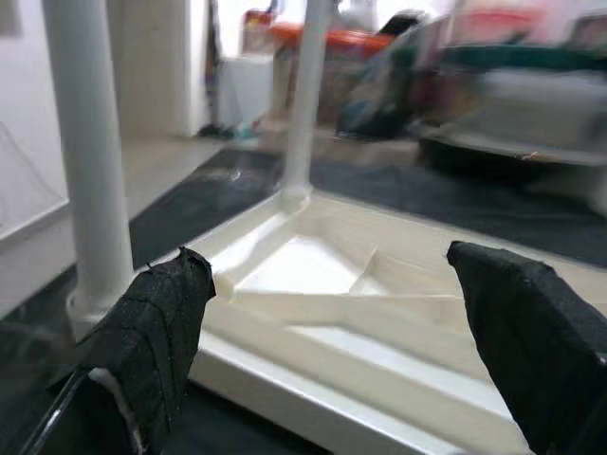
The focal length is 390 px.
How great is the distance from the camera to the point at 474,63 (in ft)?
2.701

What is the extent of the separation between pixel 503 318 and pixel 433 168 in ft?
2.780

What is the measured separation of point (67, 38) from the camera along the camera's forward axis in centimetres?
18.6

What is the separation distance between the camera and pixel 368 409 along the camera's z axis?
0.795 ft

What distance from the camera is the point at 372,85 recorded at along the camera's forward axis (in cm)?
103.9

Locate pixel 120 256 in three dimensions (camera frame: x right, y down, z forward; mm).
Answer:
(-117, 18, 243)

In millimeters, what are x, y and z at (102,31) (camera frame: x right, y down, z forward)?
(-102, -98, 192)

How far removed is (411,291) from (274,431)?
0.199 m

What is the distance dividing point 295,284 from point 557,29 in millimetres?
993

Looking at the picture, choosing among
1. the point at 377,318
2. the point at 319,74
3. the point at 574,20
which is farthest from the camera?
the point at 574,20

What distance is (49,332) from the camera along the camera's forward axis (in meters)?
0.291

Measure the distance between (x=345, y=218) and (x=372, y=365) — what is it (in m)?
0.255

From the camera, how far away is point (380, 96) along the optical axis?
1.048m

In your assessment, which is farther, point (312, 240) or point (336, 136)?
point (336, 136)

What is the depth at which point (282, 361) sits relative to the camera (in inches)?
10.60

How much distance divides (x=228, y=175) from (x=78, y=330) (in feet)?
1.324

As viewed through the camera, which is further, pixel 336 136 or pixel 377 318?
pixel 336 136

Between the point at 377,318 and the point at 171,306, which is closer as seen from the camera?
the point at 171,306

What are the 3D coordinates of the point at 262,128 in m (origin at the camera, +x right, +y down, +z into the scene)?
(-0.124, -0.278, 1.084)

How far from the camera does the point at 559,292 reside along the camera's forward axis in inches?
2.79

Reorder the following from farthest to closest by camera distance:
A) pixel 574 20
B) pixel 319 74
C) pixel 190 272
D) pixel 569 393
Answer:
pixel 574 20, pixel 319 74, pixel 190 272, pixel 569 393

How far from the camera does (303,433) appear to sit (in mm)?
232

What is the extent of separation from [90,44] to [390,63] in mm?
970
